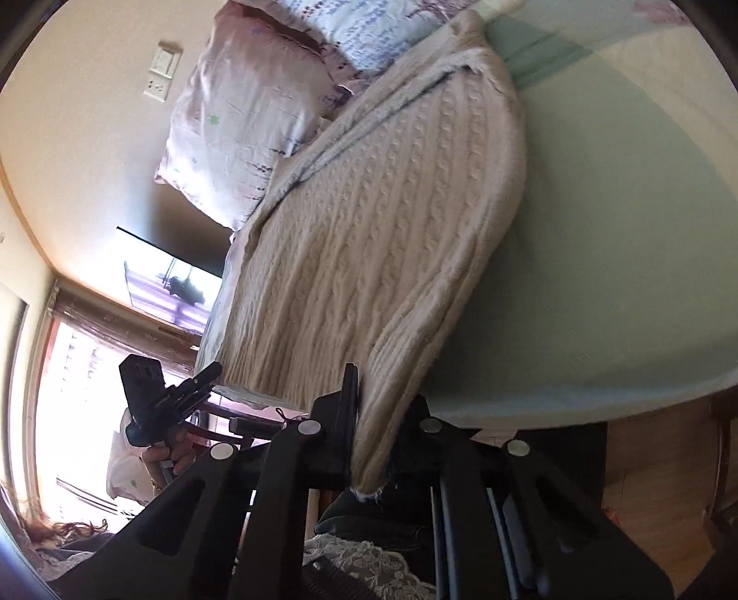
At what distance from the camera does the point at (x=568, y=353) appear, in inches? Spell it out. three inches
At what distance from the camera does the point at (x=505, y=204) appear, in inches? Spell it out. three inches
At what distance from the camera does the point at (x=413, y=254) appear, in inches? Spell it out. five inches
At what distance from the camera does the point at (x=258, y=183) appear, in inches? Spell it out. twenty-one inches
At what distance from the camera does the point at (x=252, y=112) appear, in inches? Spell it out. fifteen inches
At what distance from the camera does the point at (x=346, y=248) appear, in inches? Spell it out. seven inches
